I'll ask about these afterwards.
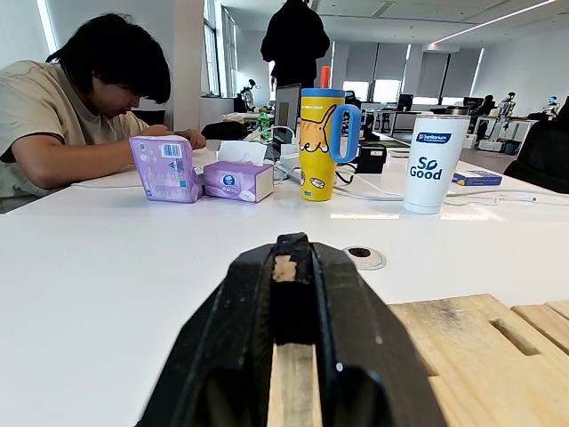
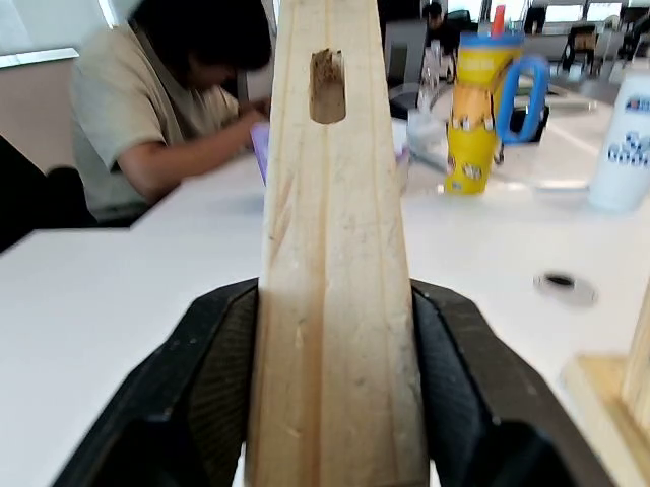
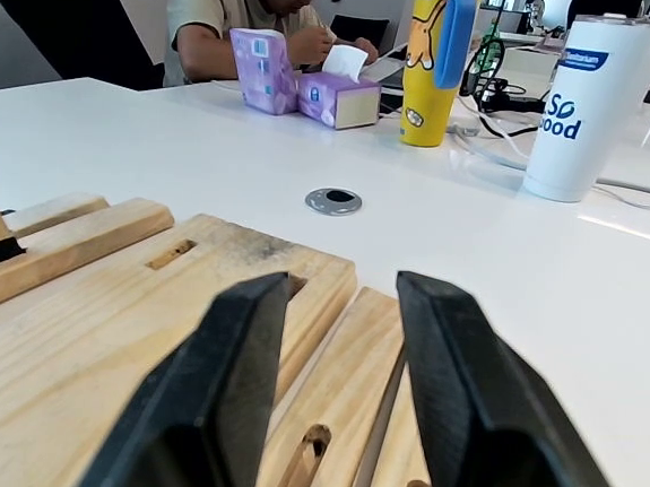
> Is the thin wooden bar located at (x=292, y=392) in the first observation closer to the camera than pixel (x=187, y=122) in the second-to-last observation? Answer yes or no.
yes
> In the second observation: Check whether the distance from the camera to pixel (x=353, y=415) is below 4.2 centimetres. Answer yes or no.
no
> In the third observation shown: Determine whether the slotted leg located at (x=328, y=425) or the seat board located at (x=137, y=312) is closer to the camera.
slotted leg
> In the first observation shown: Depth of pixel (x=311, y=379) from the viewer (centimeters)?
8.4
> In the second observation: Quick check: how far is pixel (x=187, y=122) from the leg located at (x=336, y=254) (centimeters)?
89.4
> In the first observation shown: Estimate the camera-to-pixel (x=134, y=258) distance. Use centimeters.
33.5
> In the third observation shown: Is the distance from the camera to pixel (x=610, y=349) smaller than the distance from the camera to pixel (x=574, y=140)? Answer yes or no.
yes
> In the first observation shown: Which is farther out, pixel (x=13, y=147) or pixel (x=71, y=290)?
pixel (x=13, y=147)
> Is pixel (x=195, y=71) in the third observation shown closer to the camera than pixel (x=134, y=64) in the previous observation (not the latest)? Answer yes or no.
no
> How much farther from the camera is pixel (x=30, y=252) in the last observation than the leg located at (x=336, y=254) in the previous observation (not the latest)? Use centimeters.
13.9
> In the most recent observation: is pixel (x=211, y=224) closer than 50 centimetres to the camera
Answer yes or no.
yes
